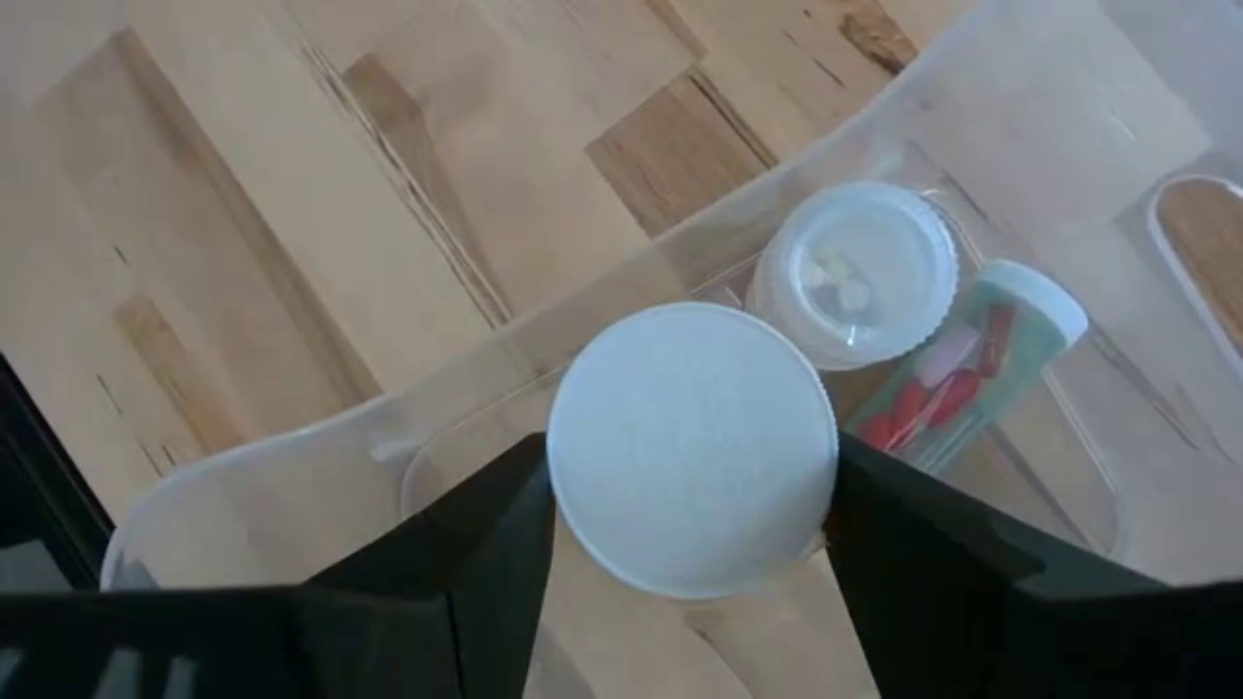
Is the pixel column number of the bottle at column 1016, row 321 lower than that of the image's centre column?
no
If the bottle at column 1016, row 321 were slid sideways to the nearer side edge of the photo, which edge would it reach, right or left?
right
If the bottle at column 1016, row 321 and the white lid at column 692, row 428 were lined up directly in front of the lens without changing how far each is from it, which would stay fully visible, the white lid or the bottle at column 1016, row 321?
the white lid
